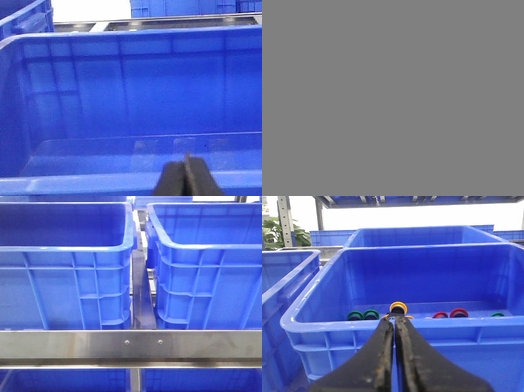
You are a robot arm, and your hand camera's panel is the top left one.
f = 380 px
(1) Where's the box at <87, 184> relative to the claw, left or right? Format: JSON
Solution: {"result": "left"}
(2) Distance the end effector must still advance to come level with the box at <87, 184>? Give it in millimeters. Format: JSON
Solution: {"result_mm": 85}
